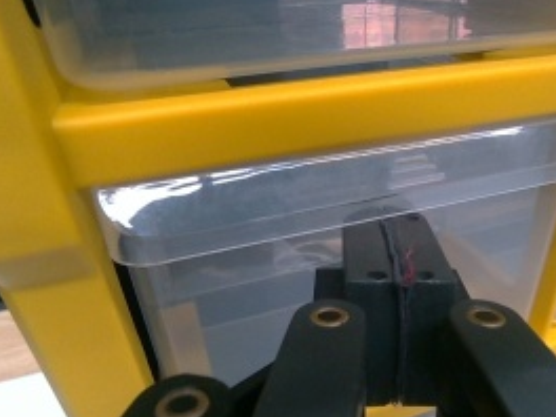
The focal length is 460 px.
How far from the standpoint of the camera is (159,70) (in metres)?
0.079

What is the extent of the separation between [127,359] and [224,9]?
0.069m

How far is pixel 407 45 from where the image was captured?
0.086 meters

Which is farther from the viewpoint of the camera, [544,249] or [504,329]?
[544,249]

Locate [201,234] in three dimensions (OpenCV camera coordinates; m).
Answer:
(-0.014, 0.005, 0.089)

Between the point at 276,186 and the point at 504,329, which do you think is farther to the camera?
the point at 276,186

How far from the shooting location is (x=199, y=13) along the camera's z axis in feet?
0.252

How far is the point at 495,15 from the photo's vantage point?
0.287 ft

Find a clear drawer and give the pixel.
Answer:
(272, 283)

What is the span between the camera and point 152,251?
8.8cm

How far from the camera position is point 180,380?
0.208 ft

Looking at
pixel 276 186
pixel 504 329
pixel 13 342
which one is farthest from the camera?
pixel 13 342

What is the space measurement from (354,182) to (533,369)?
0.161 feet

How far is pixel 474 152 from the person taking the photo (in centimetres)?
9.7

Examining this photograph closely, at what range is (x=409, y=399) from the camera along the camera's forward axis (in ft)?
0.270

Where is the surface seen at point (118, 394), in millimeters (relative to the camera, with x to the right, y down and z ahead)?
(-33, 39, 99)

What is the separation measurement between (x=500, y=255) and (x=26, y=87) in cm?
12.1

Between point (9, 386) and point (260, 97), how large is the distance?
12.02 inches
